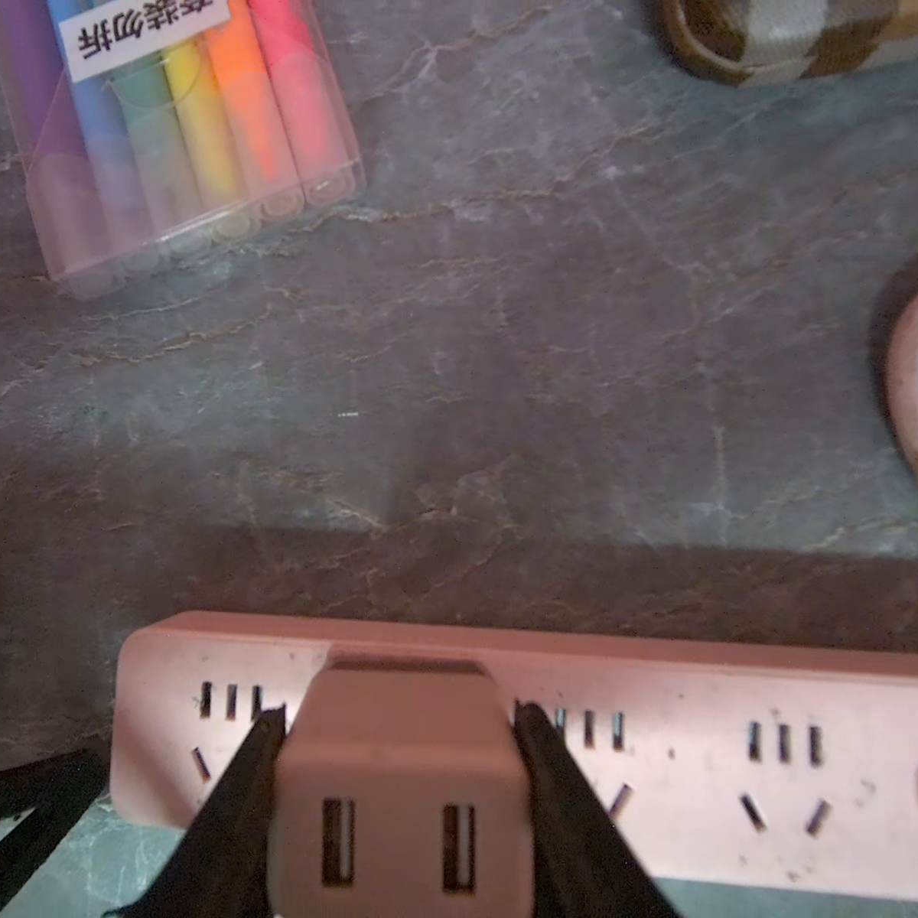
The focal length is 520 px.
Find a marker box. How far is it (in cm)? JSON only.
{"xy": [193, 141], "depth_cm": 15.2}
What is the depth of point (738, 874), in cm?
11.3
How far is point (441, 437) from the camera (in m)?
0.153
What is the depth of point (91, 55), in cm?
15.4
